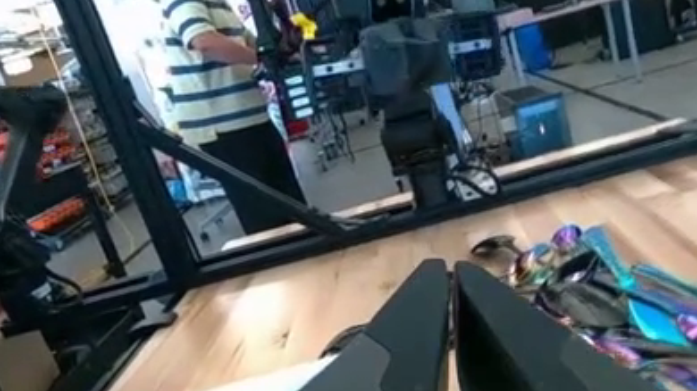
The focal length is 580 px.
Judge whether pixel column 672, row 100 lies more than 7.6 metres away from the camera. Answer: no
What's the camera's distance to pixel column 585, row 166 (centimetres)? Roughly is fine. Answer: Somewhere near 74 centimetres.
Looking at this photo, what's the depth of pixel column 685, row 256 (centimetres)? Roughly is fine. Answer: 48 centimetres.
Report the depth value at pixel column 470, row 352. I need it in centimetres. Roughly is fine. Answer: Looks like 9 centimetres.
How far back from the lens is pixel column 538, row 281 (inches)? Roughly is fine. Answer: About 20 inches.
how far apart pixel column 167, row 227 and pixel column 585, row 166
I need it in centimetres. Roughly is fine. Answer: About 56 centimetres.
